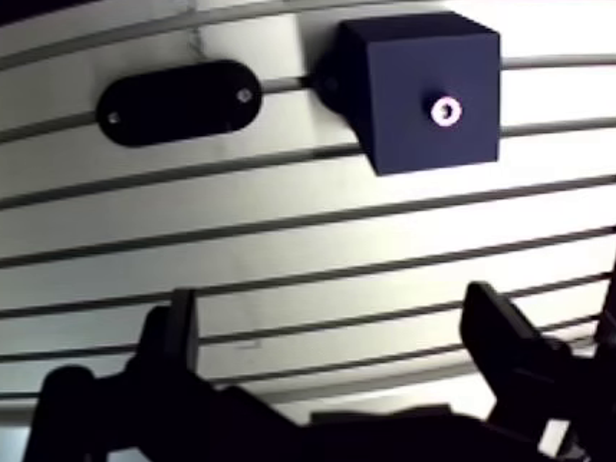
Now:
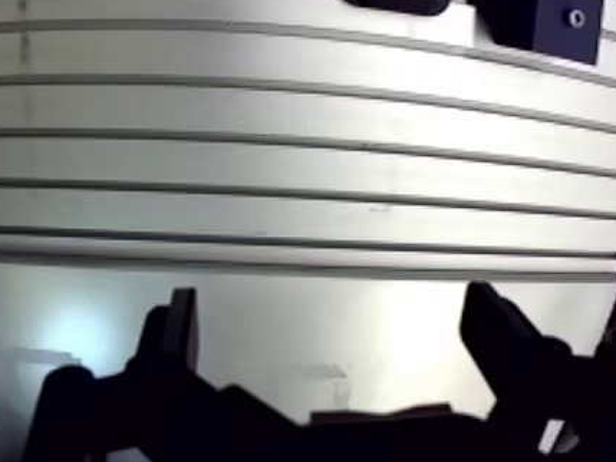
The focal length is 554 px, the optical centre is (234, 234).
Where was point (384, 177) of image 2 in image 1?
[241, 315]
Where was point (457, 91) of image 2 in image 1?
[310, 204]
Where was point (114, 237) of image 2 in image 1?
out of view
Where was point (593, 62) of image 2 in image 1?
[495, 159]
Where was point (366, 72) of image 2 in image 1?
[179, 214]
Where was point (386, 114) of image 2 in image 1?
[221, 253]
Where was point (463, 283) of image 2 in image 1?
[377, 392]
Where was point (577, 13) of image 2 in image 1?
[447, 103]
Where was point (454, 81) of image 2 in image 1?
[303, 194]
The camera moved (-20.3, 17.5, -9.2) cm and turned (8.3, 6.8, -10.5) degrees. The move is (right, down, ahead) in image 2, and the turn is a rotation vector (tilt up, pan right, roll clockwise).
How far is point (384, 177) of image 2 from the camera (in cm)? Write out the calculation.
Same point in image 1: (241, 315)
Lens distortion: small
Without the rotation = (241, 315) rotated by (-8.3, -6.8, 10.5) degrees = (151, 394)
Parallax in x = 151 - 384 = -233 px
Pixels from centre = 151 - 234 = -83 px
Depth = (focal length * move right - pixels from centre * move ahead) / parallax = (554 * (-20.3) - (-83) * (-9.2)) / (-233) = (-11246.2 - 763.6) / (-233) = -12009.8 / (-233) = 51.5 cm
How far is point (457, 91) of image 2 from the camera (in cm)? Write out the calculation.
Same point in image 1: (310, 204)
Lens distortion: too large to triangulate
Depth by eye ~ 47.4 cm
